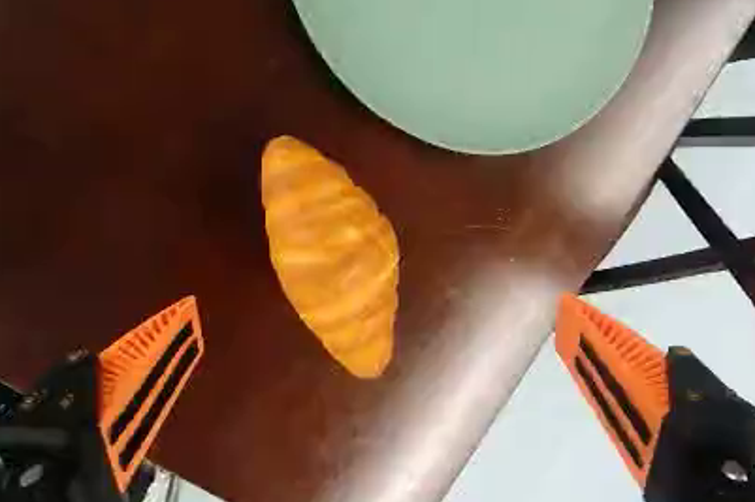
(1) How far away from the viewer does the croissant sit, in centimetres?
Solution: 22.7 centimetres.
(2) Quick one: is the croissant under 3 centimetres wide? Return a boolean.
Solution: False
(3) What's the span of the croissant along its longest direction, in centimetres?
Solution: 13.9 centimetres.
